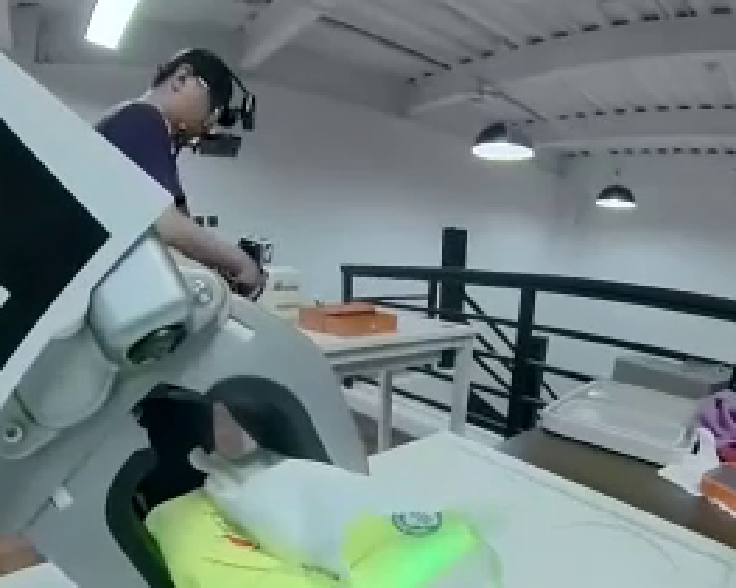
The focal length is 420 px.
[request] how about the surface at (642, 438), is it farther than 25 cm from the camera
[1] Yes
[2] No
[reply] 1
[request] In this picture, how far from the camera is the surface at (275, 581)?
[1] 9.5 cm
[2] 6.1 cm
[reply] 1
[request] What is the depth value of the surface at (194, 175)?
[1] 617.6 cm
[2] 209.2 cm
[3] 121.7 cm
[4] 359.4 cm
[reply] 4
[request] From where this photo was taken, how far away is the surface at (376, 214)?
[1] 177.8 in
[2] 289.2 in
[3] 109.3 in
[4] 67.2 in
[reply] 1
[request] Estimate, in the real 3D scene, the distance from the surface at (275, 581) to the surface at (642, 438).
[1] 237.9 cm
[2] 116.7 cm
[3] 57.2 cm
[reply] 3
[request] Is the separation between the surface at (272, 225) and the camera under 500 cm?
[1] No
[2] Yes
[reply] 2
